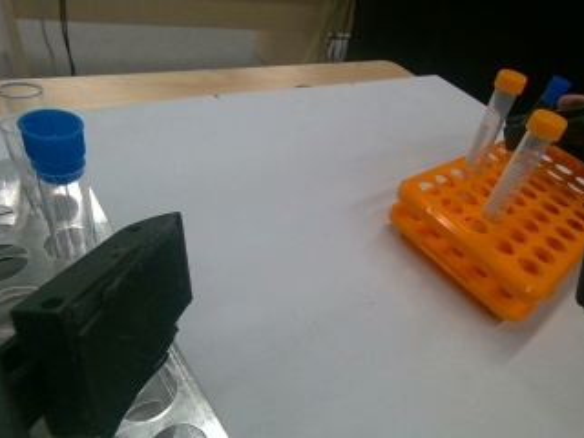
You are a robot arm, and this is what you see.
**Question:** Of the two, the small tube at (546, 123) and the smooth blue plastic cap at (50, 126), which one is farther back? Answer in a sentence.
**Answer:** Comparing the smooth blue plastic cap at (50, 126) and the small tube at (546, 123), the more distant object is the small tube.

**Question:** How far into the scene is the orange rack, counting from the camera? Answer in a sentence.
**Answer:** The camera sees the orange rack at a depth of 26.0 cm.

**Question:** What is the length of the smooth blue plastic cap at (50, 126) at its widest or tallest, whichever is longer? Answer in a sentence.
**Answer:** A ruler laid along the smooth blue plastic cap at (50, 126) would read about 2.2 cm.

